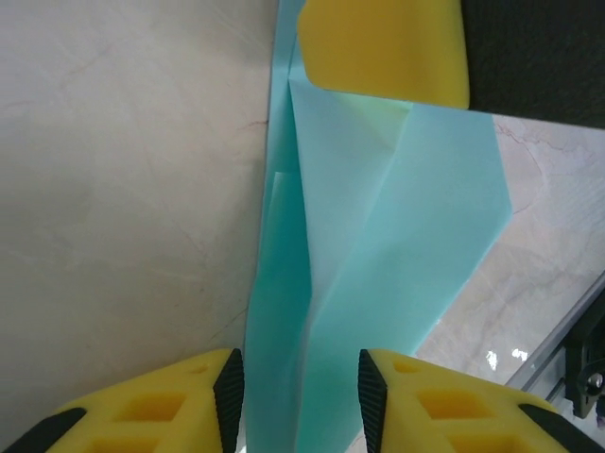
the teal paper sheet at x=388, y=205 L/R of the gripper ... right
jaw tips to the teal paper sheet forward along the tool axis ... 4.5 centimeters
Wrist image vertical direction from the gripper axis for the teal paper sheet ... up
